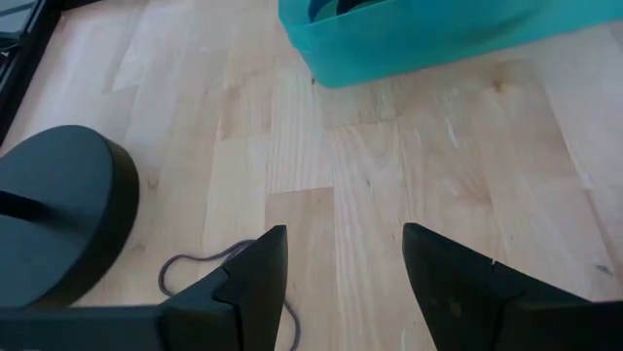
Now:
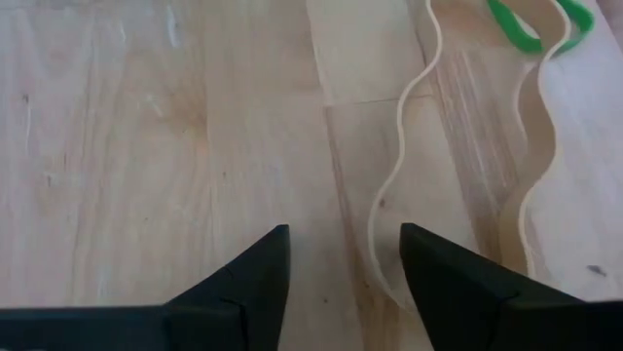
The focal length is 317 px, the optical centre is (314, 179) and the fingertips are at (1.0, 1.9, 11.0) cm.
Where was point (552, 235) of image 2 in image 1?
out of view
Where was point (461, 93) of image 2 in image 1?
out of view
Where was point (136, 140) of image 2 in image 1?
[444, 212]
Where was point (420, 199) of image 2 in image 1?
out of view
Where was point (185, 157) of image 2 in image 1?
[480, 224]
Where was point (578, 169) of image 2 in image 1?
out of view
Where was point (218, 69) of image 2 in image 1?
[492, 162]
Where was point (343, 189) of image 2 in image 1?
[614, 255]
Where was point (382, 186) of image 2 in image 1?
out of view
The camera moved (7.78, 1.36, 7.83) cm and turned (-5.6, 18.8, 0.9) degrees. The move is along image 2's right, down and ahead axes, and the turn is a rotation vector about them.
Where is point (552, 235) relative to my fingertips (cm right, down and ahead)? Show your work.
In image 1: out of view, so can't triangulate
Estimated depth ~ 11.4 cm
Right of the camera ~ 8.7 cm
Down from the camera ~ 2.1 cm
From the fingertips = (right, down, depth) - fingertips = (8.7, 2.1, 11.4) - (1.0, 1.9, 11.0) = (7.7, 0.2, 0.4) cm
Would closing now pinch that exact spot? no
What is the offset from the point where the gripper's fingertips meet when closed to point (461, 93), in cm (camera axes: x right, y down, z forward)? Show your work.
In image 1: out of view, so can't triangulate
Estimated depth ~ 13.0 cm
Right of the camera = (x - centre x) * depth / focal length = (461 - 314) * 13.0 / 317 = 6.0 cm
Down from the camera = (y - centre y) * depth / focal length = (93 - 179) * 13.0 / 317 = -3.5 cm
From the fingertips = (right, down, depth) - fingertips = (6.0, -3.5, 13.0) - (1.0, 1.9, 11.0) = (5.0, -5.4, 2.0) cm
Would closing now pinch that exact spot? no
